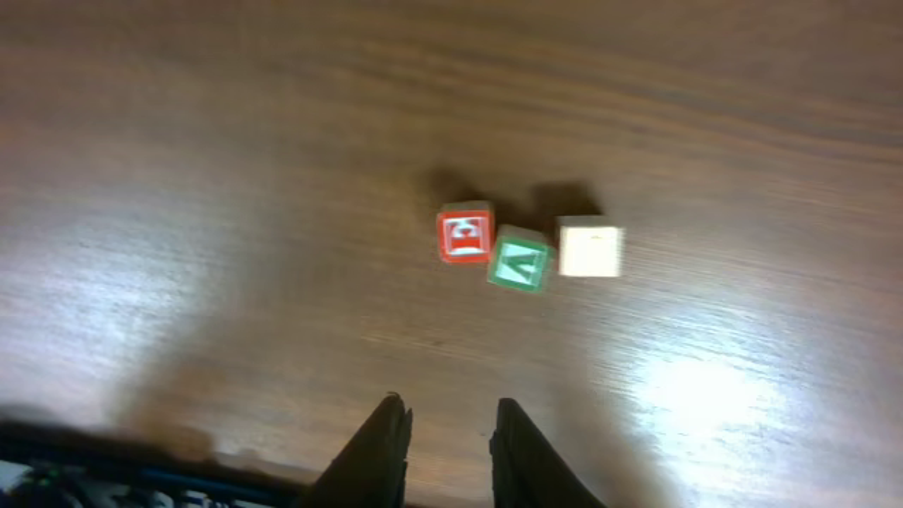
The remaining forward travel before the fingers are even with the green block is 0.166 m.
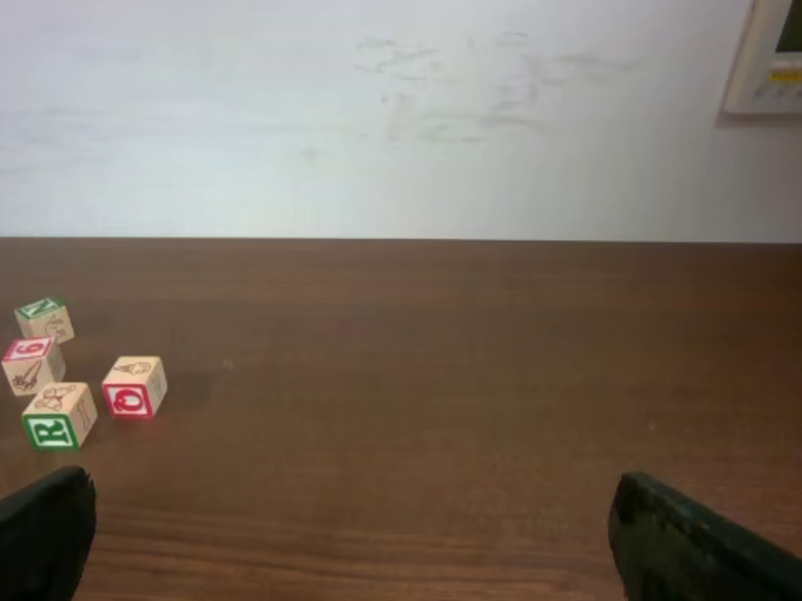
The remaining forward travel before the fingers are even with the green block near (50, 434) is 0.199 m.
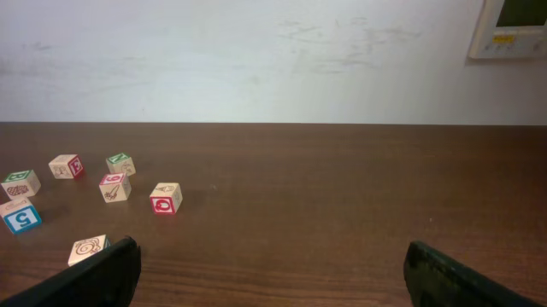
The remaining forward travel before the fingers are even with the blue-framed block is 0.205 m.
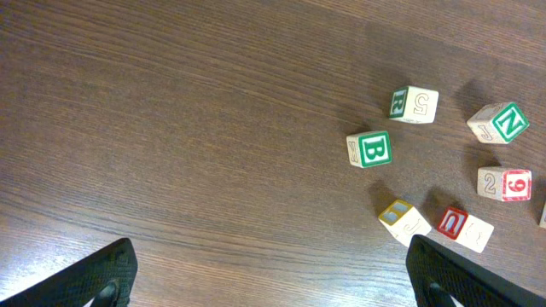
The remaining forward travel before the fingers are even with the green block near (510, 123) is 0.181 m.
